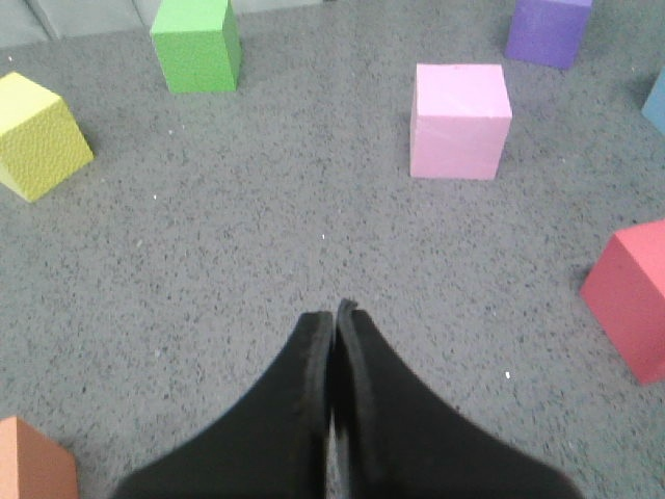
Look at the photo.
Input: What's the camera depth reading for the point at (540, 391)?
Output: 28.1 centimetres
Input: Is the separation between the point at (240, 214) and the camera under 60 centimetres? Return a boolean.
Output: True
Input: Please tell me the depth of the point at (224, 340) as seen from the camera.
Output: 30.8 centimetres
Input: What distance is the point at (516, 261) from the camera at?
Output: 33.6 centimetres
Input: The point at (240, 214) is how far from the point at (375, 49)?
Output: 24.1 centimetres
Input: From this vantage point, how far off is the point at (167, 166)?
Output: 40.9 centimetres
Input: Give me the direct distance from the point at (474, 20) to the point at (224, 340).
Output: 41.8 centimetres
